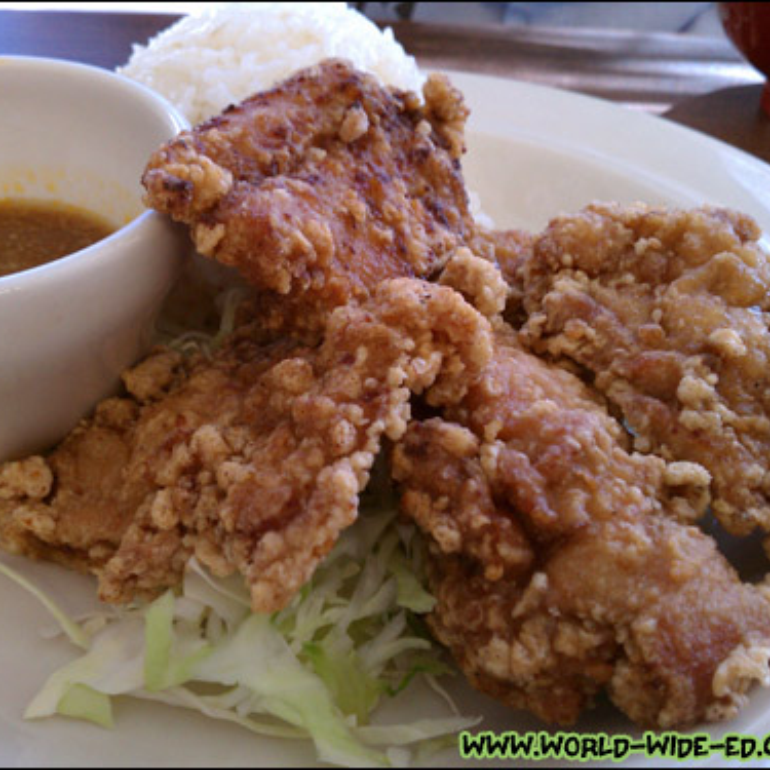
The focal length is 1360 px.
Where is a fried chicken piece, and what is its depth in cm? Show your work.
Position in the image: (231, 454)
Edge pixels: (9, 549), (469, 335)
Apparent size = √((469 − 9)² + (549 − 335)²) = 507 px
Real size ≈ 8.5 cm
Distance from the camera = focal length × real size ÷ apparent size = 1360 × 8.5 ÷ 507 = 22.8 cm
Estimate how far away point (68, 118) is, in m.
0.29
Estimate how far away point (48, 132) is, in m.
0.30
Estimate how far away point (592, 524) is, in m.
0.21
